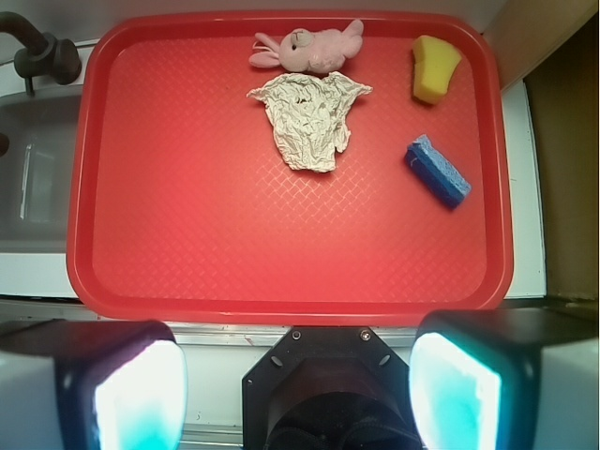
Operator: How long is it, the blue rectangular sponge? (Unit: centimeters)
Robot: 7.1 cm
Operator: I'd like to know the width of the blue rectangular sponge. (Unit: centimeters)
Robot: 3.0 cm
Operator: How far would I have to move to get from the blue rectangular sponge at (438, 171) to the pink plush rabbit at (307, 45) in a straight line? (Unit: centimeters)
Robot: 17.2 cm
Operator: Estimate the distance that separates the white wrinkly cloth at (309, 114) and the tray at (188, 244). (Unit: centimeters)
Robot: 16.8 cm
